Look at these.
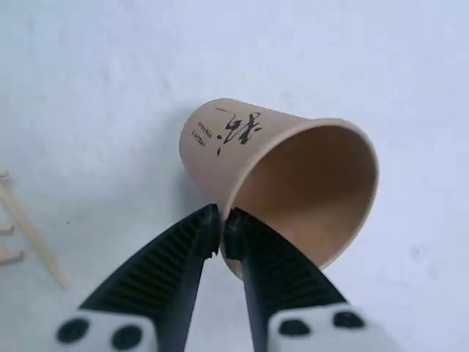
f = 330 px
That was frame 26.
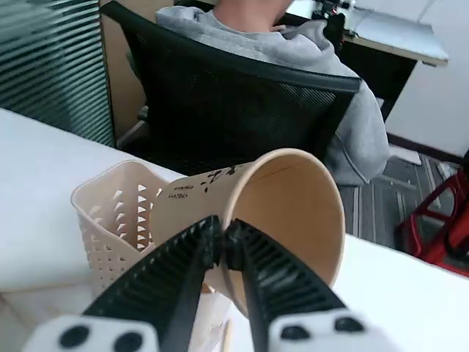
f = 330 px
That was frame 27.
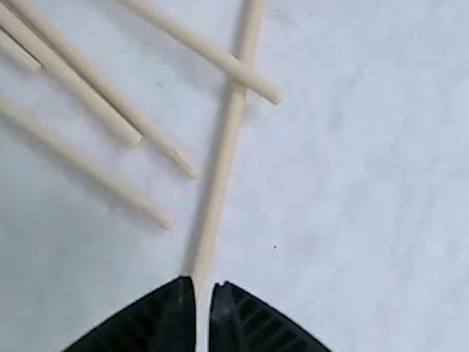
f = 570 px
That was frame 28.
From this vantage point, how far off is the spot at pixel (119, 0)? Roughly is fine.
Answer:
8 in
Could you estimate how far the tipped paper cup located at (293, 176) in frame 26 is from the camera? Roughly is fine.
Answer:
8 in
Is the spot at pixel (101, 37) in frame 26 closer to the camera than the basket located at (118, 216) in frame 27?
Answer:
Yes
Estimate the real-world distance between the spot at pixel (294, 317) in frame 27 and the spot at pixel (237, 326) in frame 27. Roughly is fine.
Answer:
12 in
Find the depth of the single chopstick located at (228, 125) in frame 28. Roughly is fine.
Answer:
8 in
